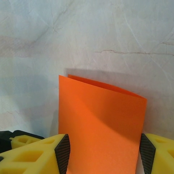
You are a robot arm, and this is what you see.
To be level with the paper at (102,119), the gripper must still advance 2.4 cm.
